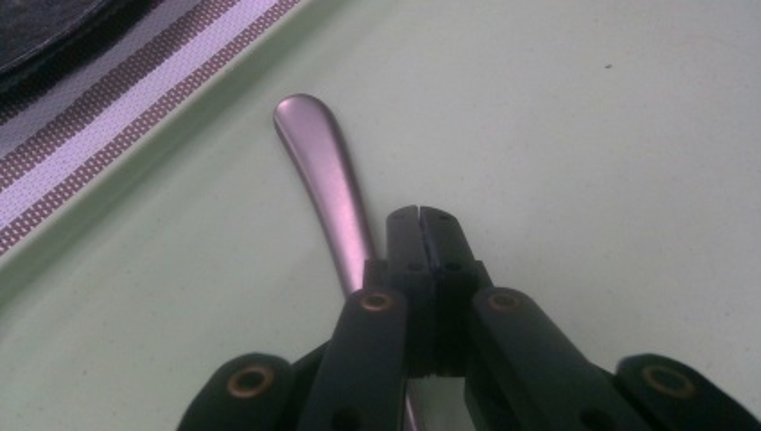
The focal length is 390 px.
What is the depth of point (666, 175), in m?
0.125
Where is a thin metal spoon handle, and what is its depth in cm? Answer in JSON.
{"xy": [307, 130], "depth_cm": 12.7}
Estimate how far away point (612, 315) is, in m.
0.112
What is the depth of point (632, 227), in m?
0.120
